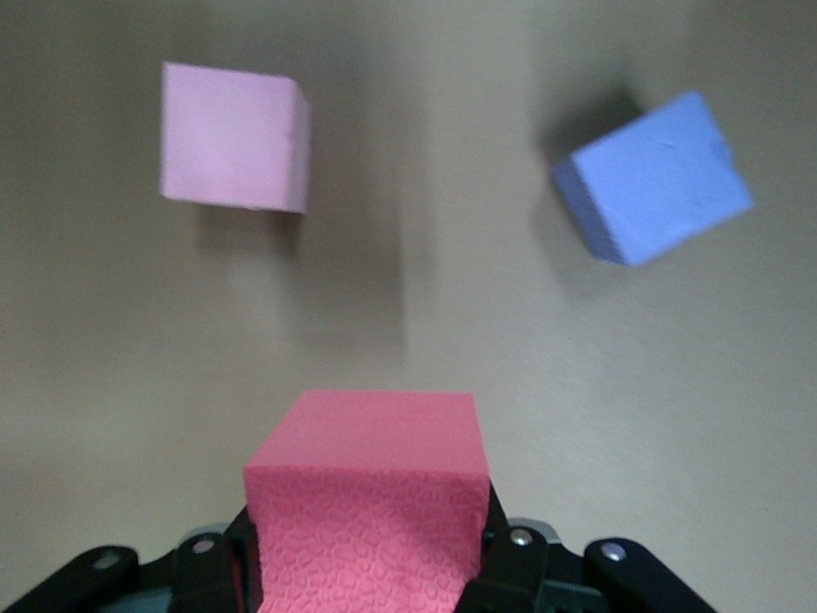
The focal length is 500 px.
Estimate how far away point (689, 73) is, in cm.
26.6
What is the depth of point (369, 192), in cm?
29.1
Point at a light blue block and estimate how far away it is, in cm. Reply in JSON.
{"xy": [656, 181], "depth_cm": 22.1}
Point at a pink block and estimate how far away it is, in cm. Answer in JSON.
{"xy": [367, 484], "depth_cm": 11.2}
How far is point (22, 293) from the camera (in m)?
0.320
